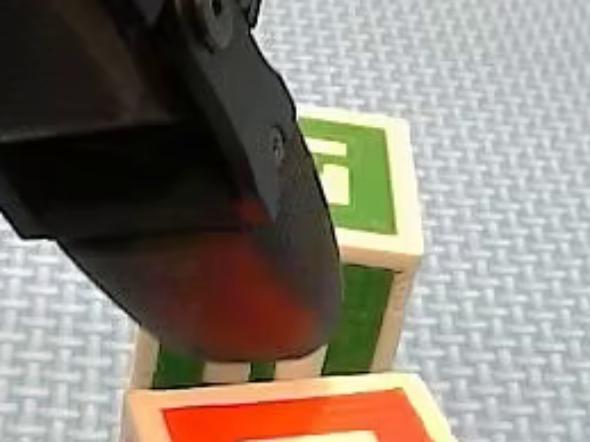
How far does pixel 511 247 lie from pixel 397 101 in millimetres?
49

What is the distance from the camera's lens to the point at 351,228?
19.2 centimetres

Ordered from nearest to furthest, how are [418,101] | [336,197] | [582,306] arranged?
[336,197] < [582,306] < [418,101]

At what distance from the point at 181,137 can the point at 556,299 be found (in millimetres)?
130

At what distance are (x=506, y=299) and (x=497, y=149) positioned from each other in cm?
4.8

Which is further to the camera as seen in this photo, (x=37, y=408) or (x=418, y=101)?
(x=418, y=101)

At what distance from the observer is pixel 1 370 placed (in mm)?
207

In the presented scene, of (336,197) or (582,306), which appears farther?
(582,306)

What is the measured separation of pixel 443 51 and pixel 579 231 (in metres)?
0.065

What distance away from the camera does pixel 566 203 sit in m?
0.272

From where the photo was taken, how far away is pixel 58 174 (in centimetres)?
13.4

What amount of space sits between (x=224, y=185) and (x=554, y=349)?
4.52 inches

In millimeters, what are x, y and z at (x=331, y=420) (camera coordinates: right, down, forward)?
(4, 20, 156)

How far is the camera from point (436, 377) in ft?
0.738

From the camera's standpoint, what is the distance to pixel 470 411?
0.719 feet

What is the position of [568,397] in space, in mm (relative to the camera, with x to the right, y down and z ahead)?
(41, 25, 224)

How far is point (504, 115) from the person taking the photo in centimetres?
29.6

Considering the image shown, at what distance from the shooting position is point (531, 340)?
0.773 ft

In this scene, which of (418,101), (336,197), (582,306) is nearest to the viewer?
(336,197)

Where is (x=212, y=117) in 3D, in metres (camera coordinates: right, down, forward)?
(-0.007, -0.008, 0.126)

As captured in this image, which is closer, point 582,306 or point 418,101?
point 582,306

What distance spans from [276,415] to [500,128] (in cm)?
14.7

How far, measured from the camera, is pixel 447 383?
0.224m
